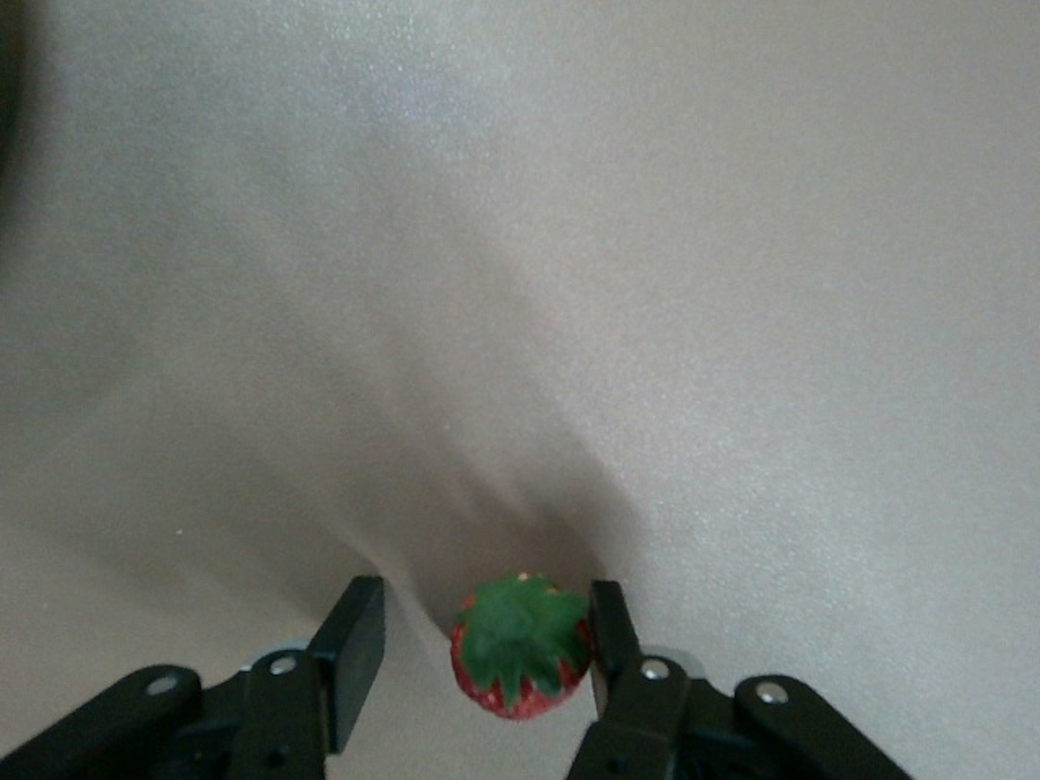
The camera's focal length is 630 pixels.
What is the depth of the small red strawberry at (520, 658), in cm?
13.0
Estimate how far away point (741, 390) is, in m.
0.149
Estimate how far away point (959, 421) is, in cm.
15.2
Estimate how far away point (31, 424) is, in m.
0.144
